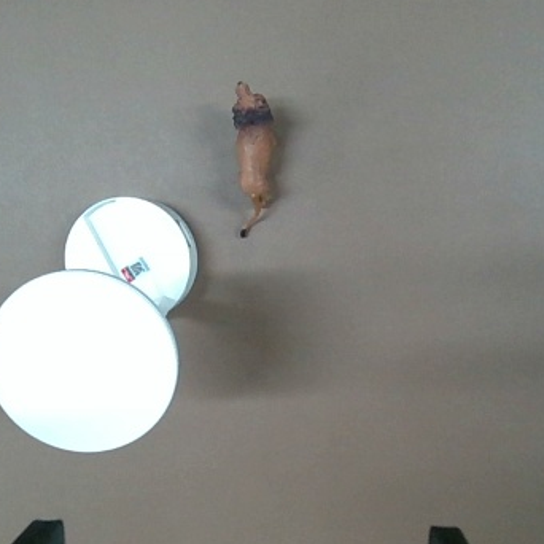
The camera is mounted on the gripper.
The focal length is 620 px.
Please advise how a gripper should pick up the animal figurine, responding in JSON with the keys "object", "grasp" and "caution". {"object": "animal figurine", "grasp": "Close the fingers gently across the sides of the body.", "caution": "Avoid pulling on the thin tail."}
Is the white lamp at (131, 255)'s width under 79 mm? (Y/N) N
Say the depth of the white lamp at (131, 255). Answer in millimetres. 568 mm
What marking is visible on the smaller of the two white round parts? It bears a small label with red and black markings.
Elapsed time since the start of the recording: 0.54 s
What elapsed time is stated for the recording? 0.54 s
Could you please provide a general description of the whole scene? The photo looks down on a plain, brownish-grey surface. A small animal figurine lies near the top, and a white object with two round parts stands at the left. Two dark tips, probably those of a gripper, are visible along the bottom edge.
